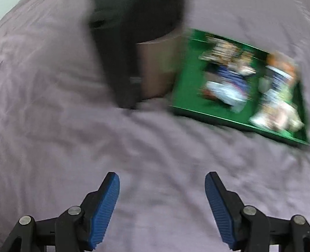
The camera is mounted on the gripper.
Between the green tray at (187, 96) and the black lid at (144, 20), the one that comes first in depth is the black lid.
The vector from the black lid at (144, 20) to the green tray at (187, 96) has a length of 0.19 metres.
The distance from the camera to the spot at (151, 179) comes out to 0.26 metres.
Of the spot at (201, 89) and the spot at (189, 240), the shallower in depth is the spot at (189, 240).
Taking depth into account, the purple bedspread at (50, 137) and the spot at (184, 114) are 0.24 metres apart.
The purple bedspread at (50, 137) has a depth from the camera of 0.28 metres.
